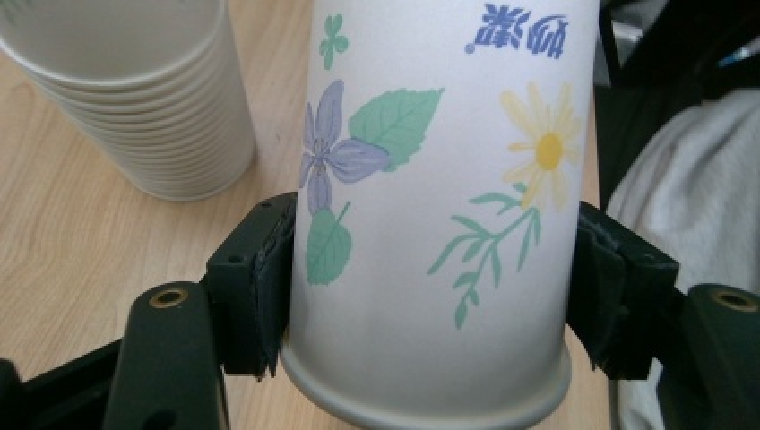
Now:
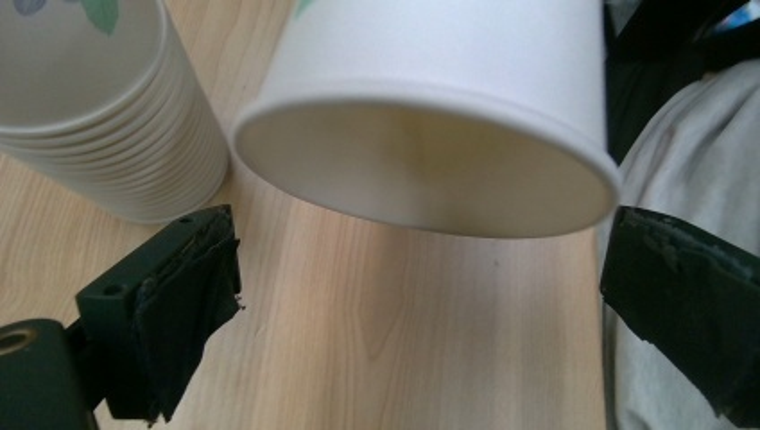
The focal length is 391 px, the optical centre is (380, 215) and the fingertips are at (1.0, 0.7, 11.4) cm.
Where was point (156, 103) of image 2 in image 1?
[203, 78]
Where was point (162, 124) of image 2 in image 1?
[203, 100]
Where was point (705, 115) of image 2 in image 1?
[704, 133]
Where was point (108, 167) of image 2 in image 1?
[144, 132]
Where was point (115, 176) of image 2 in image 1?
[149, 143]
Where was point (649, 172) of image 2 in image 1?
[652, 184]
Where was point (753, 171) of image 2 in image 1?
[750, 184]
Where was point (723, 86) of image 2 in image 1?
[720, 110]
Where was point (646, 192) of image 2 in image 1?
[649, 202]
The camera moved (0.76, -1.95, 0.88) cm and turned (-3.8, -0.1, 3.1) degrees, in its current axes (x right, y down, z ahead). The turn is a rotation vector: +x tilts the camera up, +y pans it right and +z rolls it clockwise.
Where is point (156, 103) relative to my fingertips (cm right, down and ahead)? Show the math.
Same point in image 1: (203, 78)
Lens distortion: small
With the camera's turn undone = (203, 78) rotated by (3.8, 0.1, -3.1) degrees = (191, 58)
Parallax in y = 58 − 103 = -45 px
Pixels from centre = 58 − 215 = -157 px
Depth = (focal length × move down − pixels from centre × move ahead) / parallax = (391 × (-1.95) − (-157) × 0.88) / (-45) = (-762.45 − (-138.16)) / (-45) = -624.29 / (-45) = 13.9 cm
Right of the camera = (x − centre x) × depth / focal length = (156 − 380) × 13.9 / 391 = -8.0 cm
Down from the camera = (y − centre y) × depth / focal length = (103 − 215) × 13.9 / 391 = -4.0 cm
Offset = (right, down, depth) − fingertips = (-8.0, -4.0, 13.9) − (1.0, 0.7, 11.4) = (-9.0, -4.7, 2.5) cm
Is that point where the fingertips would close? no
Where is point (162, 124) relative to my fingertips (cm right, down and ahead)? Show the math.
Same point in image 1: (203, 100)
Lens distortion: small
With the camera's turn undone = (203, 100) rotated by (3.8, 0.1, -3.1) degrees = (193, 81)
Parallax in y = 81 − 124 = -43 px
Pixels from centre = 81 − 215 = -134 px
Depth = (focal length × move down − pixels from centre × move ahead) / parallax = (391 × (-1.95) − (-134) × 0.88) / (-43) = (-762.45 − (-117.92)) / (-43) = -644.53 / (-43) = 15.0 cm
Right of the camera = (x − centre x) × depth / focal length = (162 − 380) × 15.0 / 391 = -8.4 cm
Down from the camera = (y − centre y) × depth / focal length = (124 − 215) × 15.0 / 391 = -3.5 cm
Offset = (right, down, depth) − fingertips = (-8.4, -3.5, 15.0) − (1.0, 0.7, 11.4) = (-9.4, -4.2, 3.6) cm
Is that point where the fingertips would close? no
